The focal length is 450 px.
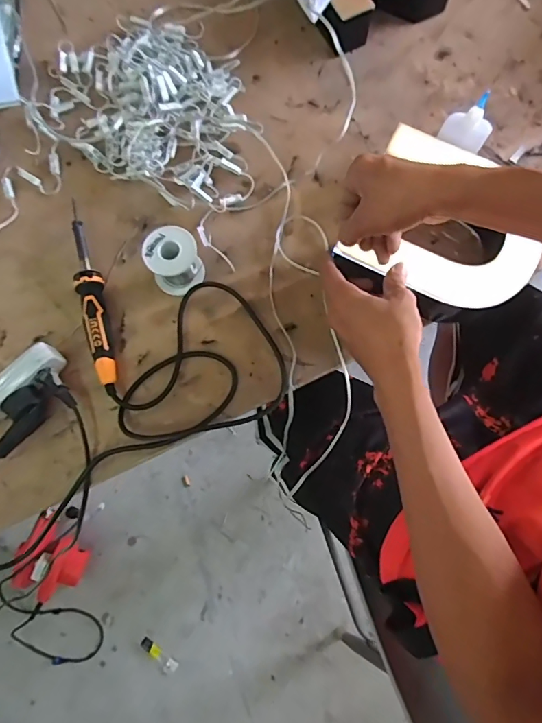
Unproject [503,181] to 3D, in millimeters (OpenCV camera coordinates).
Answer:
(167, -130, 321)

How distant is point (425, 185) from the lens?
35.0 cm

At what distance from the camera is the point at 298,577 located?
1.114m

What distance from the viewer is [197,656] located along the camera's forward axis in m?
1.081

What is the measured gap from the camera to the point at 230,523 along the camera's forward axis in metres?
1.168

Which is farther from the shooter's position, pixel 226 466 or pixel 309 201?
pixel 226 466

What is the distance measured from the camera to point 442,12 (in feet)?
1.868

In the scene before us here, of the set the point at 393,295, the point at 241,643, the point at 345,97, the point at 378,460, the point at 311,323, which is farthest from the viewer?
the point at 241,643

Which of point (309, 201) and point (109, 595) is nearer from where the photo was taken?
point (309, 201)

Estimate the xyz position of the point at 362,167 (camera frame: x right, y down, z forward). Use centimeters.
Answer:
(8.0, -16.9, 38.7)

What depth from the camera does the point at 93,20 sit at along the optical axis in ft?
1.918

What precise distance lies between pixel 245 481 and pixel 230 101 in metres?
0.918

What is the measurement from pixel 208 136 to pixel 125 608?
1.096 m

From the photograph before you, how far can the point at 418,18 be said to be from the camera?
1.863 ft

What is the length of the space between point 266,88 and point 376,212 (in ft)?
0.963

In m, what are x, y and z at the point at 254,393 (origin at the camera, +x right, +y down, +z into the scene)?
(-0.017, 0.034, 0.469)

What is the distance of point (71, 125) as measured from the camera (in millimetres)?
541

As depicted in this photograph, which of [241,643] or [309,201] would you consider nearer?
[309,201]

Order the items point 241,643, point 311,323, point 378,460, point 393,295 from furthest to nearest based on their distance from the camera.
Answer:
point 241,643
point 311,323
point 378,460
point 393,295

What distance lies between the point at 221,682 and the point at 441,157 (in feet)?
3.885

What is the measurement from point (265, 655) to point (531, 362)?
0.979m

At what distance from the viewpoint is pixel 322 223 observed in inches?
19.85

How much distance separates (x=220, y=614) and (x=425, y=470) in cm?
99.2
